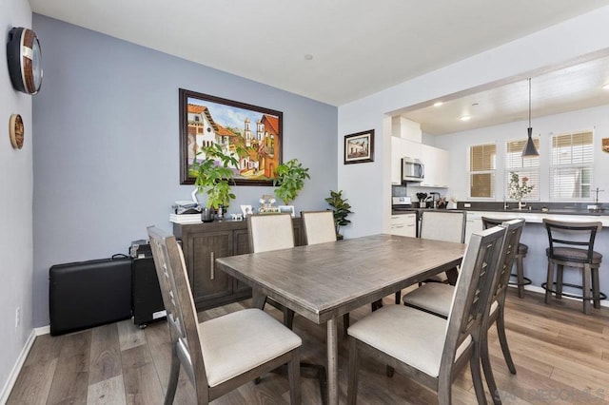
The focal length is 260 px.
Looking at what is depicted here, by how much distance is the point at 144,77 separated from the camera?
8.71 ft

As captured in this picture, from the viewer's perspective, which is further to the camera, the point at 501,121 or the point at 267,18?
the point at 501,121

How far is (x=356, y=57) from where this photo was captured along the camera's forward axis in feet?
9.41

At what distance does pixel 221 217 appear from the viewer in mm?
2977

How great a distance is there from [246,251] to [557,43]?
3.50 m

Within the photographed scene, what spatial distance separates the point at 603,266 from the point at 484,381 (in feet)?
7.65

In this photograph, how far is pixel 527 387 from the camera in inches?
61.9

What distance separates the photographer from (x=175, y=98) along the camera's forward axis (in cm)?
284

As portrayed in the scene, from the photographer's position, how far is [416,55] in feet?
9.20

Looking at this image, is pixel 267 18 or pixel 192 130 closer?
pixel 267 18

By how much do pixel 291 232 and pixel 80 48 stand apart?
2.49 m

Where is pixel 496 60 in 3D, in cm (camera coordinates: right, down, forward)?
(192, -143, 265)

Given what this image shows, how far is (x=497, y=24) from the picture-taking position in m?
2.29

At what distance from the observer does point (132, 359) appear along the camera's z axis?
1852 millimetres

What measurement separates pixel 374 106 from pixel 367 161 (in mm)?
801

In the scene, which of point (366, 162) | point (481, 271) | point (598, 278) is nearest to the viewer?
point (481, 271)

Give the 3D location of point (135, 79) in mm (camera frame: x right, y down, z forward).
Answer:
(-1667, -1216, 2609)

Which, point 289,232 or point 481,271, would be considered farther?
point 289,232

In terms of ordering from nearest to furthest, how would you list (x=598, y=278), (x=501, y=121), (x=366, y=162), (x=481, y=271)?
(x=481, y=271) → (x=598, y=278) → (x=366, y=162) → (x=501, y=121)

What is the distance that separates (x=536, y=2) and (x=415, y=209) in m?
3.31

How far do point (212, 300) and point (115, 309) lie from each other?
83cm

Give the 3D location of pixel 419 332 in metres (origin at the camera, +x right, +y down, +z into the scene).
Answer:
(0.55, 0.62, 1.26)

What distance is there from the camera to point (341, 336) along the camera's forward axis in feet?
7.19
